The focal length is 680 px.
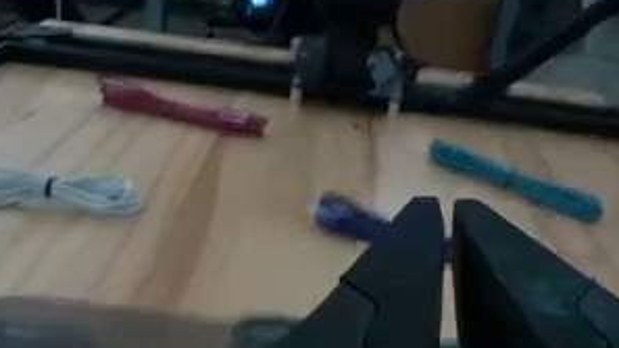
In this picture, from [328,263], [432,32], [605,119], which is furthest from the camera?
[432,32]

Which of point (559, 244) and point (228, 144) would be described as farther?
point (228, 144)

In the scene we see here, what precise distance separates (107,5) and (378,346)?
3.918 meters

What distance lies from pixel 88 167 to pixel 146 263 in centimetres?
14.1

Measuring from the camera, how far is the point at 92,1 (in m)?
3.644

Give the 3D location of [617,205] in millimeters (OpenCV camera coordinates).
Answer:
(281, 29, 588)

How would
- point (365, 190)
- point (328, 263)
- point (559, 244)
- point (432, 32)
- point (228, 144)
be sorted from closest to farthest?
point (328, 263) → point (559, 244) → point (365, 190) → point (228, 144) → point (432, 32)

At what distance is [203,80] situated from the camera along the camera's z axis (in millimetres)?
755

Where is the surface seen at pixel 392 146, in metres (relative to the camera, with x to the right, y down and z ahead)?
(0.082, -0.027, 0.654)

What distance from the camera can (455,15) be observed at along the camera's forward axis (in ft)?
7.754

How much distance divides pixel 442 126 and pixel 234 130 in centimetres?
23.0

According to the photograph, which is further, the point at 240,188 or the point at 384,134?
the point at 384,134

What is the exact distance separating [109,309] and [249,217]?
0.132m

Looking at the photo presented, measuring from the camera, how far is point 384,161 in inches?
24.40

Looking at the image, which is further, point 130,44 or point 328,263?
point 130,44

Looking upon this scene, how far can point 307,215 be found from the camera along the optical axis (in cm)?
51.7

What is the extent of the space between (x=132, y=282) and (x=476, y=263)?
0.363 meters

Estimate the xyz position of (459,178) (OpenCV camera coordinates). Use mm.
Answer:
(137, 4, 603)

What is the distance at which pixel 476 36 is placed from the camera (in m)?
2.393

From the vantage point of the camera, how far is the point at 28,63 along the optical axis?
0.759 metres

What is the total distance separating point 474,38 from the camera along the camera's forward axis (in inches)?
94.31

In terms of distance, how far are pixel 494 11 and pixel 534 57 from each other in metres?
1.762

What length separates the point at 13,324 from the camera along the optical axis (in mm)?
370
